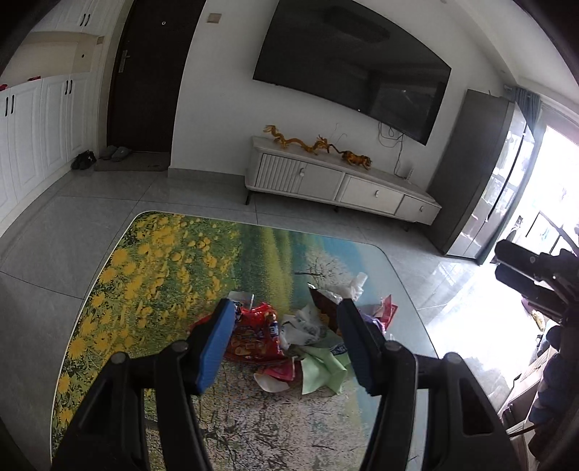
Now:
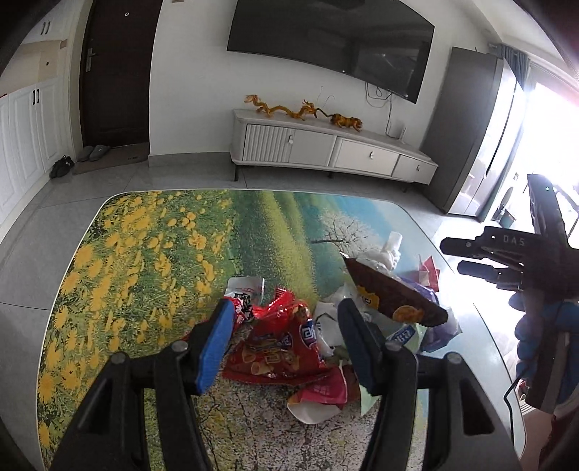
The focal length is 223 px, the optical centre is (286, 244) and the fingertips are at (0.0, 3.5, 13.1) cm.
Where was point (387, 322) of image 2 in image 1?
[332, 336]
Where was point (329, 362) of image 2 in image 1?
[286, 353]
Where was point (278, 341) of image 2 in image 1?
[255, 333]
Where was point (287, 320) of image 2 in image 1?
[261, 319]
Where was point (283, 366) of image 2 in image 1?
[256, 351]
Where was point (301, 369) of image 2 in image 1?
[266, 353]
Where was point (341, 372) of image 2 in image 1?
[292, 361]
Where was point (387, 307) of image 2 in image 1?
[334, 325]
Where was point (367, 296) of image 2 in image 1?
[321, 316]
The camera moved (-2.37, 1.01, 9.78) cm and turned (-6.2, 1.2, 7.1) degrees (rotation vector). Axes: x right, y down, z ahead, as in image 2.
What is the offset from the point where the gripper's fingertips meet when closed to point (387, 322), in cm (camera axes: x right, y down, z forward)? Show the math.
Same point in image 1: (332, 336)
Lens distortion: too large to triangulate
Estimated depth ≈ 17.4 cm
Right of the camera ≈ 9.0 cm
Down from the camera ≈ 7.0 cm
Offset = (right, down, depth) − fingertips = (9.0, 7.0, 17.4) − (0.0, 3.5, 13.1) = (9.0, 3.5, 4.3) cm
Would the fingertips close on that exact spot? no
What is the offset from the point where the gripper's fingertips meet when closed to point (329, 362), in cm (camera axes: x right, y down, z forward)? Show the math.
Same point in image 1: (286, 353)
Lens distortion: large, but it mostly cancels out here
Corrected for the turn = (286, 353) rotated by (6.2, -1.2, -7.1) degrees = (293, 324)
Disparity in y = 324 − 362 = -38 px
Pixels from centre = 324 − 244 = 80 px
Depth = (focal length × move down − pixels from centre × move ahead) / disparity = (223 × 1.01 − 80 × 9.78) / (-38) = (225.23 − 782.4) / (-38) = -557.17 / (-38) = 14.7 cm
Right of the camera ≈ 3.2 cm
Down from the camera ≈ 8.9 cm
Offset = (right, down, depth) − fingertips = (3.2, 8.9, 14.7) − (0.0, 3.5, 13.1) = (3.2, 5.4, 1.6) cm
Would the fingertips close on that exact spot? no
